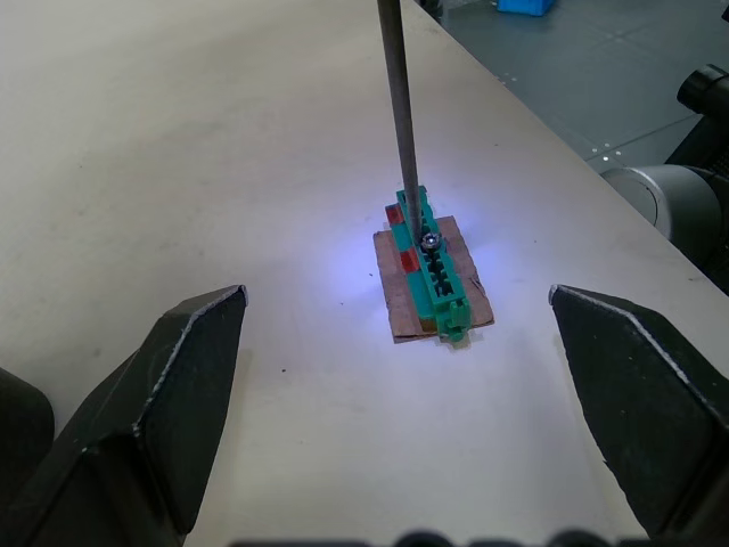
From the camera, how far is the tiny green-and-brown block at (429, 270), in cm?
about 12.5 centimetres

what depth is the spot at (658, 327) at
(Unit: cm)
about 7.4 centimetres

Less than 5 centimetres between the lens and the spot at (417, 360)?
no

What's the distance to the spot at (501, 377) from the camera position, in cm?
about 11.9 centimetres

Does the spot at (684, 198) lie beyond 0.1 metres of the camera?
yes

